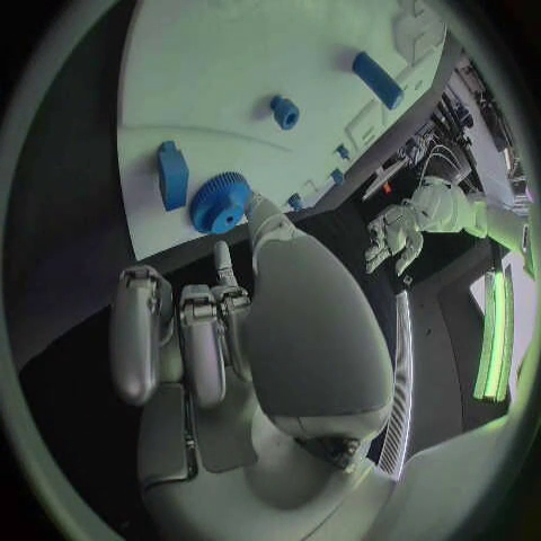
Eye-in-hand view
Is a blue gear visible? yes
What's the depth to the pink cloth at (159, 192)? not found
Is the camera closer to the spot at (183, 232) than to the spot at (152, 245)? no
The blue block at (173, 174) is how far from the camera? approximately 5.7cm
